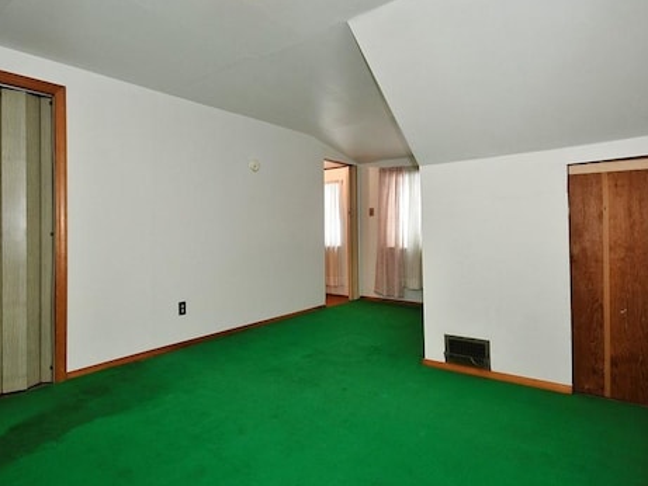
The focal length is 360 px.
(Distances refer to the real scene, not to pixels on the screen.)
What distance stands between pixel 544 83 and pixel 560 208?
836mm

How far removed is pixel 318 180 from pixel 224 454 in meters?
3.60

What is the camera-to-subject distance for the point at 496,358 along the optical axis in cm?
267

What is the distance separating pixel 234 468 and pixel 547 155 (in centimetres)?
261

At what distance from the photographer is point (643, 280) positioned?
225 centimetres

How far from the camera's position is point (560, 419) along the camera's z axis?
2.10 m

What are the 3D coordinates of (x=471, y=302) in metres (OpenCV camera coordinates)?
(1.09, 0.44, 2.76)

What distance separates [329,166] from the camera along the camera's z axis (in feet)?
19.0

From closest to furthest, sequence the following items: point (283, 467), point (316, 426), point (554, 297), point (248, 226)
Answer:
1. point (283, 467)
2. point (316, 426)
3. point (554, 297)
4. point (248, 226)

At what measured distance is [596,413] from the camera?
2.17m

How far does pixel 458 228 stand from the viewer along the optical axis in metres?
2.79

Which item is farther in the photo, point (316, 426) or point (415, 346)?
point (415, 346)

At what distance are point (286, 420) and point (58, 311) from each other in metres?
1.84

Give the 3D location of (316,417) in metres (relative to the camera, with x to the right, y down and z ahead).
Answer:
(-0.04, 0.99, 2.12)

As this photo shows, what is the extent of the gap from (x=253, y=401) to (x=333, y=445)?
69 cm

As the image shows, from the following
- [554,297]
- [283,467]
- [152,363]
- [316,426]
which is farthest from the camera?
[152,363]

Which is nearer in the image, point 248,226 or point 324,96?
point 324,96

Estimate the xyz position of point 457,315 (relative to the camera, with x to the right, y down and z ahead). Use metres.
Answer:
(1.01, 0.54, 2.82)

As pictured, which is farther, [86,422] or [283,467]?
[86,422]

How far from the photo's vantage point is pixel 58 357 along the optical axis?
2.60m

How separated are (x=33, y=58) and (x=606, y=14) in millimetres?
3432

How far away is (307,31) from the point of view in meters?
2.20

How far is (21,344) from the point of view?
2.48 m
